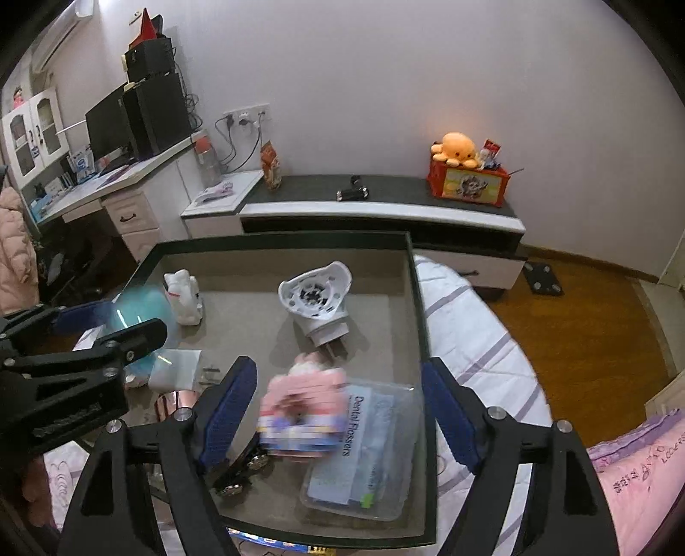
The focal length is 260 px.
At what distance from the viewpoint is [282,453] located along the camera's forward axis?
12.8cm

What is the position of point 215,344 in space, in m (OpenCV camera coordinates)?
(-0.113, 0.047, 0.224)

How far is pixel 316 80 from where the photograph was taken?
85.8 cm

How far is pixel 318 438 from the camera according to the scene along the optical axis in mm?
127

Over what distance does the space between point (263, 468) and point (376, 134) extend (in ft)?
4.034

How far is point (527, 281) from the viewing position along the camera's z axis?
1.176 metres

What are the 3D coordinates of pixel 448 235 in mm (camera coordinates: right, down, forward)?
(435, -225, 955)

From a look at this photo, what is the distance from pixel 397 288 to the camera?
249 mm

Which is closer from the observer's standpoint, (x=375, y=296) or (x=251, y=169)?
(x=375, y=296)

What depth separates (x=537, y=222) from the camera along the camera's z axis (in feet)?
3.835

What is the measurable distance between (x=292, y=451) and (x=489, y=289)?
1230 millimetres

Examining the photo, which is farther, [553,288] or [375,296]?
[553,288]

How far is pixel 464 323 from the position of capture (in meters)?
0.223

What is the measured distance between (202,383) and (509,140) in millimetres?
1414

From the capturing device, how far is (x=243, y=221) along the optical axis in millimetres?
1011

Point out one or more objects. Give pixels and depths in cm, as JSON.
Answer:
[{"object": "floss box", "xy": [363, 445], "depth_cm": 13.4}, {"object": "pink brick model", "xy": [304, 406], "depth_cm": 14.2}]

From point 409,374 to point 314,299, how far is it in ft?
0.306

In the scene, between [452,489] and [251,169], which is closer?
[452,489]
